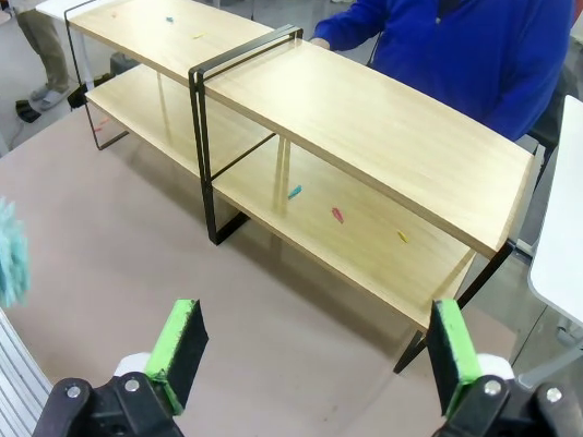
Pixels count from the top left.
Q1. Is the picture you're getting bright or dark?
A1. Bright and evenly lit.

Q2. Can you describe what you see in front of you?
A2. A two-level, light wood-coloured shelf unit with black frames stands on a brownish surface, with a few small colourful items on its boards. Someone in a blue top is behind it, and a fluffy teal object pokes in at the left. My two gripper fingers, with green on their tips, are at the bottom of the view.

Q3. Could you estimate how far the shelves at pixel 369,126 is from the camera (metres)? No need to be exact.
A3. 0.44 m

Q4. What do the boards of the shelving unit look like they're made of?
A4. They look like light-coloured wood or a wood-effect board.

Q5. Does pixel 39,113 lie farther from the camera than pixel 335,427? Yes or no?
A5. Yes

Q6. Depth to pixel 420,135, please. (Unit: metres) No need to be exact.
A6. 0.44 m

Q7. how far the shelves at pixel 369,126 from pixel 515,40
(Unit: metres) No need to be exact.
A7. 0.37 m

